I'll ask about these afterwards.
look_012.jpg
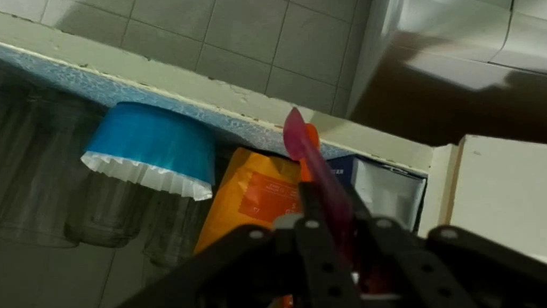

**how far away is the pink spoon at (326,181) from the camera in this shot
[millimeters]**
162

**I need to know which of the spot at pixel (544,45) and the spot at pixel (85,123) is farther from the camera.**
spot at pixel (85,123)

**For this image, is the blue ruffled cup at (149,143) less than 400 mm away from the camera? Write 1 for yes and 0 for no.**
1

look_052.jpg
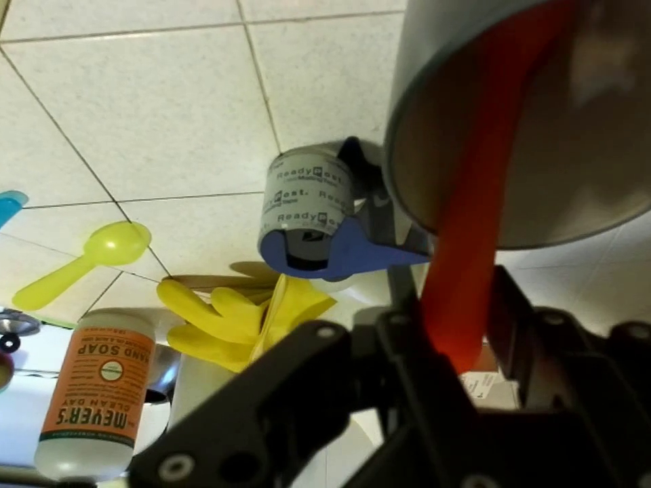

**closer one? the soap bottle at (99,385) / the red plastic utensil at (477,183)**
red plastic utensil

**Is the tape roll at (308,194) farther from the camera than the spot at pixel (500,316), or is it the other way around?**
tape roll at (308,194)

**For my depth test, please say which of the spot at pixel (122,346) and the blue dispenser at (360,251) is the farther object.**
spot at pixel (122,346)

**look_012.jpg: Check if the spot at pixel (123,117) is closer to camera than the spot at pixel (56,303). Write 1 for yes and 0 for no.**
1

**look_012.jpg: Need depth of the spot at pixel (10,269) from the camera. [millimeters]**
500

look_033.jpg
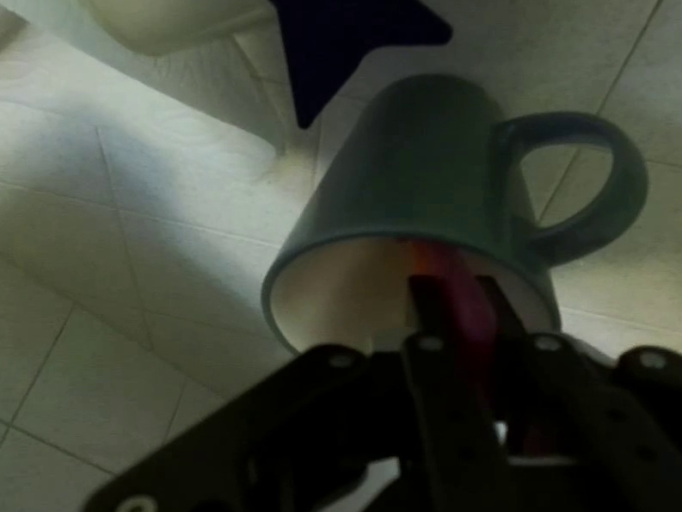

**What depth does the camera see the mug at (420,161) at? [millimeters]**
187

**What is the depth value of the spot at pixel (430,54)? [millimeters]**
240

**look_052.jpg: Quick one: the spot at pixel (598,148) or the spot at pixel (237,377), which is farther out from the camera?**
spot at pixel (598,148)

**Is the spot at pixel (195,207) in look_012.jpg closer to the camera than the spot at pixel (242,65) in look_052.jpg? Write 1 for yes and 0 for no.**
0

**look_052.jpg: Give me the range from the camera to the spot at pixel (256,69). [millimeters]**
232

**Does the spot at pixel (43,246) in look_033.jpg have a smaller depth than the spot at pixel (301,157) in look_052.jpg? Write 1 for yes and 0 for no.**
0

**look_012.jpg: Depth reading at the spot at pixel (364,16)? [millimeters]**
645

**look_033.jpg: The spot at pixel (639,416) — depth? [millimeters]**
98

